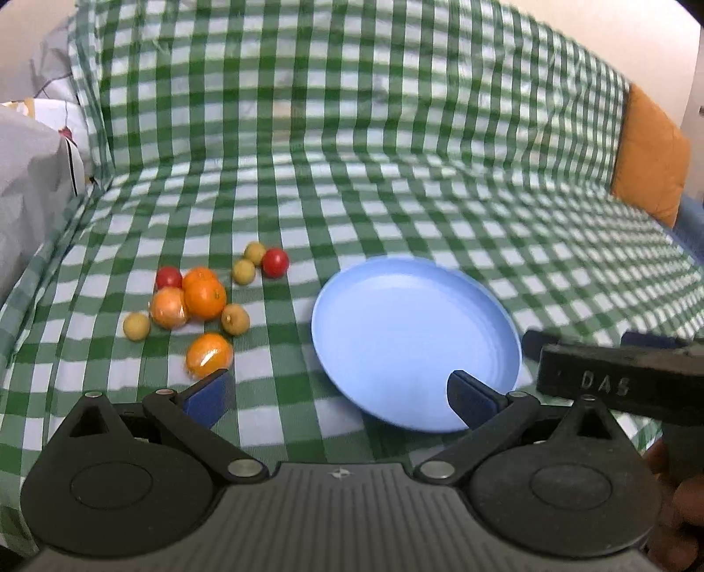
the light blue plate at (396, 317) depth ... 321 millimeters
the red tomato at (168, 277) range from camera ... 297 millimeters
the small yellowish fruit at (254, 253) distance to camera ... 351 millimeters
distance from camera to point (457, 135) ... 617 millimeters
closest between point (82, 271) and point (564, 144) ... Point (82, 271)
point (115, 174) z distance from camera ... 469 millimeters
